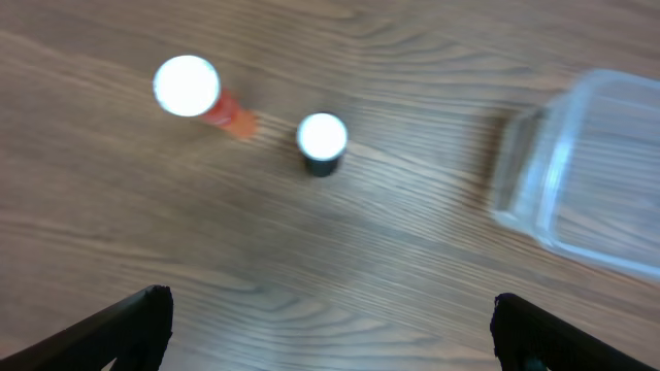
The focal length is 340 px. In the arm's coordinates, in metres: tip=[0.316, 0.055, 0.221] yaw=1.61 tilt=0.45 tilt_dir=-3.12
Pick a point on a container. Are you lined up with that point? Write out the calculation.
Container: at (575, 187)
Spot straight below the gripper: (328, 220)
Error right in the image ≈ 0.247 m
Error up in the image ≈ 0.035 m
Image right, in the arm's axes = (cos(yaw), sin(yaw)) = (cos(1.61), sin(1.61)) = (-0.039, 0.999)
Image up, in the arm's axes = (-sin(yaw), cos(yaw)) = (-0.999, -0.039)
Move = error right × image right + error up × image up = 0.247 × (-0.039, 0.999) + 0.035 × (-0.999, -0.039) = (-0.045, 0.245) m
New position = tip + move = (0.316, 0.055) + (-0.045, 0.245) = (0.271, 0.300) m
Distance to move = √((-0.045)² + 0.245²) = 0.249 m
Lined up (within 0.02 m)? 0.249 ≥ 0.02, so no
